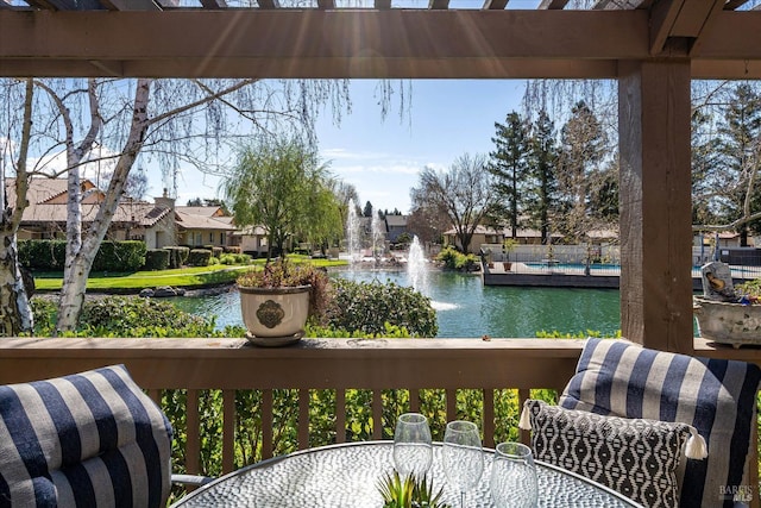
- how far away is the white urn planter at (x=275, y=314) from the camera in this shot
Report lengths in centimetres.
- approximately 244.2 centimetres
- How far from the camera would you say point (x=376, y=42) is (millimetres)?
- approximately 2407 millimetres
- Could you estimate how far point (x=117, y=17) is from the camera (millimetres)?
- approximately 2401 millimetres
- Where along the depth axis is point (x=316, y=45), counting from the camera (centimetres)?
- approximately 241.5 centimetres
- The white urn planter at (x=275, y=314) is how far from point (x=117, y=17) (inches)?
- approximately 59.4 inches
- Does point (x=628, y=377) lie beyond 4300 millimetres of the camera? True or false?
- false
